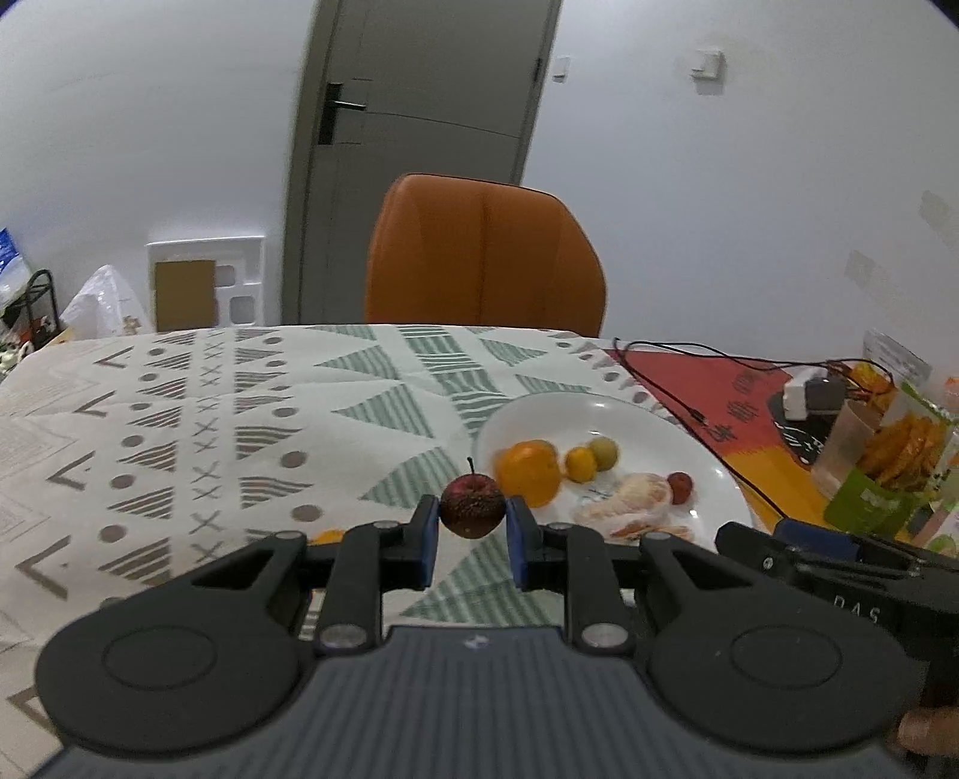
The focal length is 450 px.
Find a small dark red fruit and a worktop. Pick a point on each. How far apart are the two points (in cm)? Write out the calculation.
Small dark red fruit: pixel (472, 507), depth: about 13.2 cm
Worktop: pixel (180, 420), depth: about 28.3 cm
Gap across the image: about 22.2 cm
Depth gap = 28.3 - 13.2 = 15.1 cm
Total distance = sqrt(gap across the image^2 + depth gap^2) = sqrt(22.2^2 + 15.1^2) = 26.8 cm
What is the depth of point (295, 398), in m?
0.333
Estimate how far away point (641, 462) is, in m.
0.341
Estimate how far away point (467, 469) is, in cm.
30.9
